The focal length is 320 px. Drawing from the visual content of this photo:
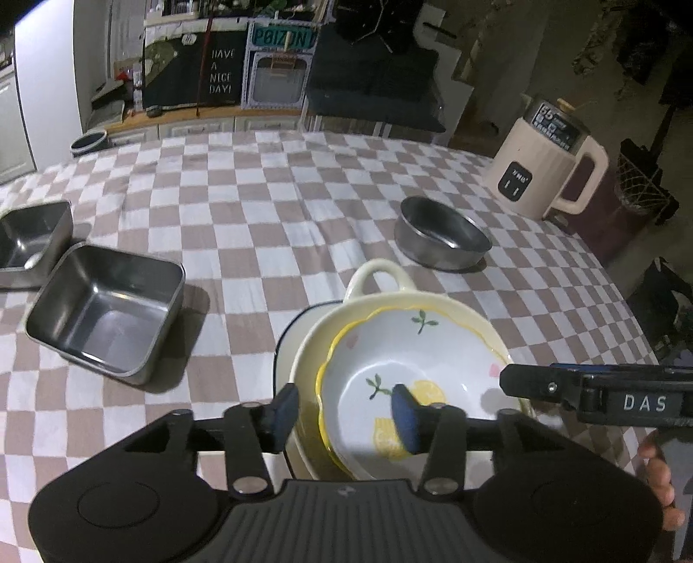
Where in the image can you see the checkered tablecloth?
(259,208)

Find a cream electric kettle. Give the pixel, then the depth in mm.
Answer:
(545, 164), 413 mm

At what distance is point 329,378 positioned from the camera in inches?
8.03

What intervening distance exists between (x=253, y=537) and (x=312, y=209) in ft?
1.20

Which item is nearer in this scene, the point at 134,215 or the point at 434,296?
the point at 434,296

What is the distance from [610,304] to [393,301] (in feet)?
1.57

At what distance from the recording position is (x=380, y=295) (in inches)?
9.13

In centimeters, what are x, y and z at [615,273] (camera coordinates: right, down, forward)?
(179.8, -29.5, 158.3)

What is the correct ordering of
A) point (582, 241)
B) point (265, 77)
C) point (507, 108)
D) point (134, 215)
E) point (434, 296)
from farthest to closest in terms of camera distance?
1. point (507, 108)
2. point (265, 77)
3. point (582, 241)
4. point (134, 215)
5. point (434, 296)

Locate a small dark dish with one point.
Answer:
[88,143]

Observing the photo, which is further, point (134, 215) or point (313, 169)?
point (313, 169)

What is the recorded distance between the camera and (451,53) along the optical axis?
1447mm

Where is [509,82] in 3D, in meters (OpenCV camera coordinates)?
(1.364, -1.956, 1.896)

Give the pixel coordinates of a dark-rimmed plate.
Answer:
(294, 338)

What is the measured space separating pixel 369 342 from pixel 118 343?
209 mm

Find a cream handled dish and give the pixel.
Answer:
(377,277)

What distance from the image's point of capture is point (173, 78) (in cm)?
124.8

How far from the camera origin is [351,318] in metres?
0.22

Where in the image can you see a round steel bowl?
(441, 234)

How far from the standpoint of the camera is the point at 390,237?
1.216 feet

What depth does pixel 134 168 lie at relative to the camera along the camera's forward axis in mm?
353

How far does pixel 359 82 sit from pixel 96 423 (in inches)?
77.41

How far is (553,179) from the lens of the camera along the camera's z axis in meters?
0.43
